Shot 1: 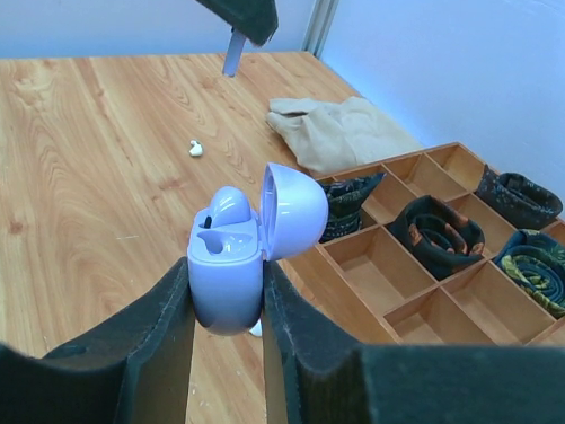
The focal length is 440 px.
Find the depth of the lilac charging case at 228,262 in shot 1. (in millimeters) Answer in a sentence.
In camera coordinates, the lilac charging case at 228,262 in shot 1 has a depth of 110mm.

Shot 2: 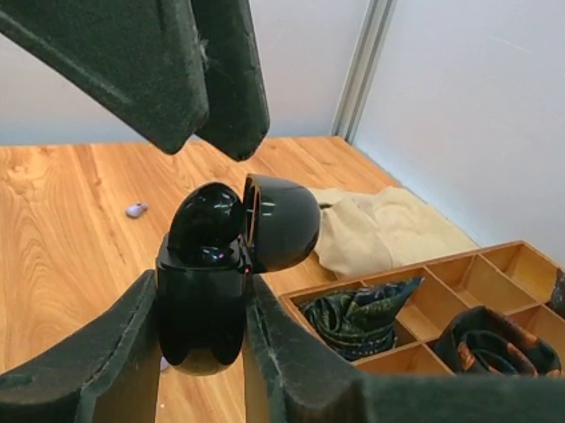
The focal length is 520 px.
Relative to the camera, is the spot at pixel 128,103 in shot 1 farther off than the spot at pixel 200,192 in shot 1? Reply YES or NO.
YES

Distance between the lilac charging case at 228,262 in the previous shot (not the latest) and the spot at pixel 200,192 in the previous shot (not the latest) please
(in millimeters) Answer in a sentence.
The Euclidean distance from the lilac charging case at 228,262 in the previous shot (not the latest) to the spot at pixel 200,192 in the previous shot (not the latest) measures 407mm.

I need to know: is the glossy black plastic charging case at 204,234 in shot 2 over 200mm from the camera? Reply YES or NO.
NO

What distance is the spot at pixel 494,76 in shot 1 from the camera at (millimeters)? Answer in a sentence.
Seen from the camera, the spot at pixel 494,76 in shot 1 lies at a depth of 638mm.

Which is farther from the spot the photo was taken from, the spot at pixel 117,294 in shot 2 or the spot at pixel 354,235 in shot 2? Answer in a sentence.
From the camera's viewpoint, the farther of the spot at pixel 117,294 in shot 2 and the spot at pixel 354,235 in shot 2 is the spot at pixel 354,235 in shot 2.

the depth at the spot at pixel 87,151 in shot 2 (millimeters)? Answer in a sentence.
In camera coordinates, the spot at pixel 87,151 in shot 2 has a depth of 699mm.

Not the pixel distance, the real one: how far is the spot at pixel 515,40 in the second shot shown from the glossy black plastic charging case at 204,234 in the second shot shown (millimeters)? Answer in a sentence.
The spot at pixel 515,40 in the second shot shown and the glossy black plastic charging case at 204,234 in the second shot shown are 679mm apart.

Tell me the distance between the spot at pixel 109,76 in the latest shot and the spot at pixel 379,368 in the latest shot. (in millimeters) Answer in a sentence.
distance from the spot at pixel 109,76 in the latest shot to the spot at pixel 379,368 in the latest shot is roughly 382mm

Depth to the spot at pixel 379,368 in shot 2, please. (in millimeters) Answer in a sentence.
Relative to the camera, the spot at pixel 379,368 in shot 2 sits at a depth of 431mm.

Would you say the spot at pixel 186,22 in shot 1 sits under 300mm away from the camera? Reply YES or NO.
NO

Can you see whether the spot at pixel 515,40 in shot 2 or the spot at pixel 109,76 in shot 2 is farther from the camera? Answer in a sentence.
Out of the spot at pixel 515,40 in shot 2 and the spot at pixel 109,76 in shot 2, the one further from the camera is the spot at pixel 515,40 in shot 2.

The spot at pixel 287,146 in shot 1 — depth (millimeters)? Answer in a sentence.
The spot at pixel 287,146 in shot 1 has a depth from the camera of 625mm.

